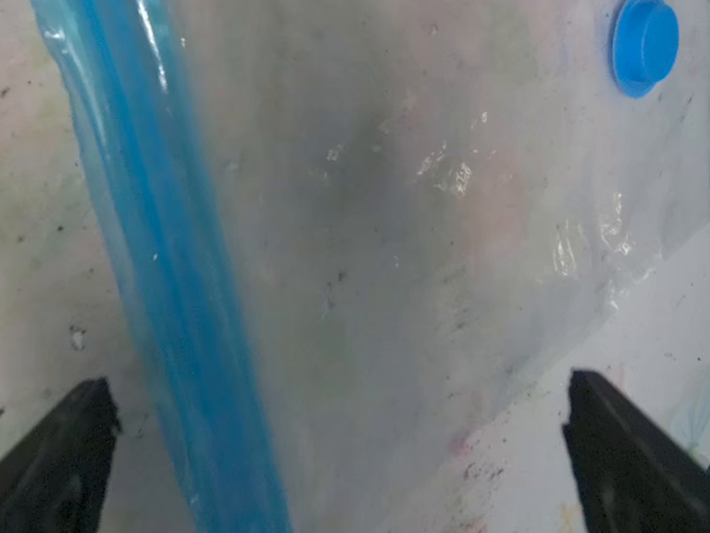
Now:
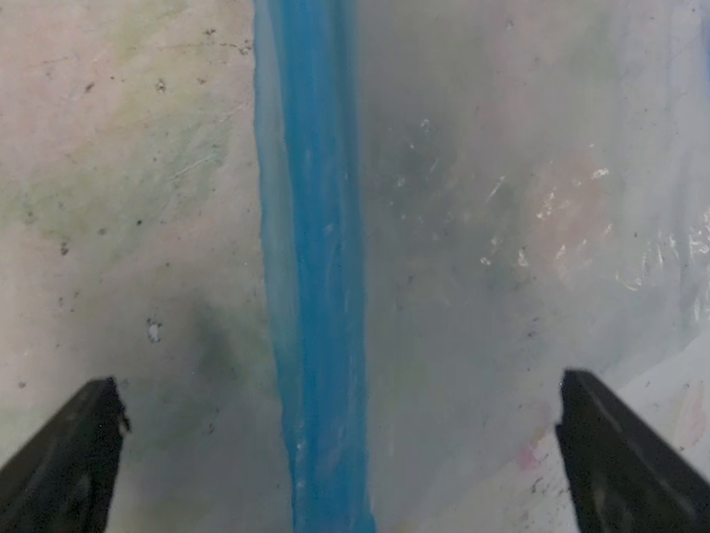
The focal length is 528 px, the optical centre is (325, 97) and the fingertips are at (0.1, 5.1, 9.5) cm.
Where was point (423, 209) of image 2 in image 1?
[356, 208]
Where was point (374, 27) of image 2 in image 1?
[302, 32]
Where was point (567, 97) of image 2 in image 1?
[488, 97]
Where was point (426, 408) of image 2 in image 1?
[359, 404]
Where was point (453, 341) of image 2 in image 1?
[386, 336]
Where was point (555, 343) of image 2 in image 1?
[484, 333]
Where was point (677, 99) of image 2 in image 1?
[581, 90]
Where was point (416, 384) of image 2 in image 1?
[349, 380]
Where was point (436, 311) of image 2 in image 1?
[368, 308]
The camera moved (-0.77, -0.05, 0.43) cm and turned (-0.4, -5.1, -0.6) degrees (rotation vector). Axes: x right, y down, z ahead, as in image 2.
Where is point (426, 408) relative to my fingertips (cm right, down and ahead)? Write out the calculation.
In image 1: (359, 404)
Lens distortion: small
With the camera's turn undone = (359, 404) rotated by (0.4, 5.1, 0.6) degrees = (403, 403)
Disparity in x = 403 - 426 = -23 px
Pixels from centre = 403 - 325 = 78 px
Depth = (focal length * move right - pixels from centre * move ahead) / disparity = (528 * (-0.77) - 78 * 0.43) / (-23) = (-406.56 - 33.54) / (-23) = -440.1 / (-23) = 19.1 cm
Right of the camera: about 3.6 cm
Down from the camera: about 10.5 cm
Offset = (right, down, depth) - fingertips = (3.6, 10.5, 19.1) - (0.1, 5.1, 9.5) = (3.5, 5.4, 9.6) cm
Between the fingers? no
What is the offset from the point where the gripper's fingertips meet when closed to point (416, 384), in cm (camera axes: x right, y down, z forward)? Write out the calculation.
In image 1: (349, 380)
Lens distortion: small
With the camera's turn undone = (349, 380) rotated by (0.4, 5.1, 0.6) degrees = (393, 378)
Disparity in x = 393 - 416 = -23 px
Pixels from centre = 393 - 325 = 68 px
Depth = (focal length * move right - pixels from centre * move ahead) / disparity = (528 * (-0.77) - 68 * 0.43) / (-23) = (-406.56 - 29.24) / (-23) = -435.8 / (-23) = 18.9 cm
Right of the camera: about 3.2 cm
Down from the camera: about 9.5 cm
Offset = (right, down, depth) - fingertips = (3.2, 9.5, 18.9) - (0.1, 5.1, 9.5) = (3.1, 4.4, 9.4) cm
Between the fingers? no
